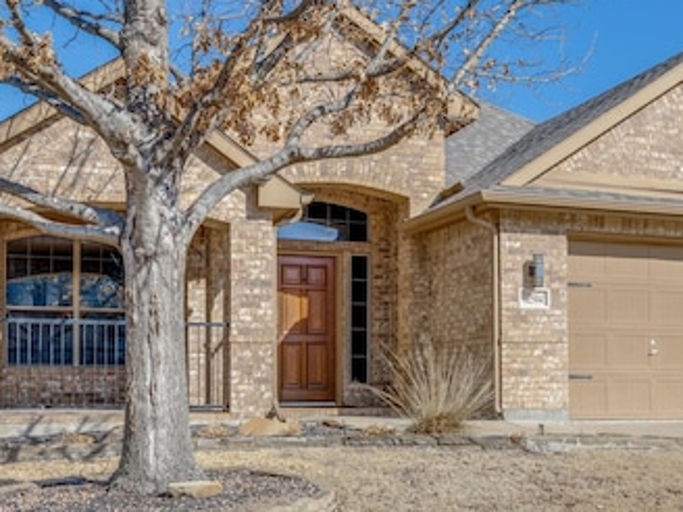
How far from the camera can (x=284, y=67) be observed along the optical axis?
8.27 m

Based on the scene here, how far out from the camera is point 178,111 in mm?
7539

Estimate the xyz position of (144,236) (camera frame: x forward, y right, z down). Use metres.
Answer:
(7.57, -1.31, -0.13)

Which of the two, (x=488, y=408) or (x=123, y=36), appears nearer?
(x=123, y=36)

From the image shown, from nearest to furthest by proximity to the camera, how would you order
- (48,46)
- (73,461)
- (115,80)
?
(48,46) → (73,461) → (115,80)

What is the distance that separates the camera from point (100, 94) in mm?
8027

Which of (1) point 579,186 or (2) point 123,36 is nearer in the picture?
(2) point 123,36

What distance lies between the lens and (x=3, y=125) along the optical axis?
12.9 meters

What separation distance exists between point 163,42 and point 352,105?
161 centimetres

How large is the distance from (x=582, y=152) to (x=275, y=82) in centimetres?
704

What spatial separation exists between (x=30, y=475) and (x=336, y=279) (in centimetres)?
738

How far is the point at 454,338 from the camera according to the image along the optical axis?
14.8 meters

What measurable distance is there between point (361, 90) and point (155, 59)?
1549 millimetres

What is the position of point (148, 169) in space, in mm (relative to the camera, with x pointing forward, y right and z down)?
(7642, -1295, -583)

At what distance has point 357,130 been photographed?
1543 centimetres

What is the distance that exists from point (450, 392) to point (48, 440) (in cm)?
412

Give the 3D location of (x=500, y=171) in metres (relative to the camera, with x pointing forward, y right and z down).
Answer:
(14.78, 2.17, -1.15)

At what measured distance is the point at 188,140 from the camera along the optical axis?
7.62 meters

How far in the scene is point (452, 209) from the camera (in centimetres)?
1403

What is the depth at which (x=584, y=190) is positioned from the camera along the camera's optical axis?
1405cm

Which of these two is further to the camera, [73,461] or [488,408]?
[488,408]

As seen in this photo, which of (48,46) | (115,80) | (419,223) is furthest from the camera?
(419,223)

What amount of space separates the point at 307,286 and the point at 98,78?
14.1ft
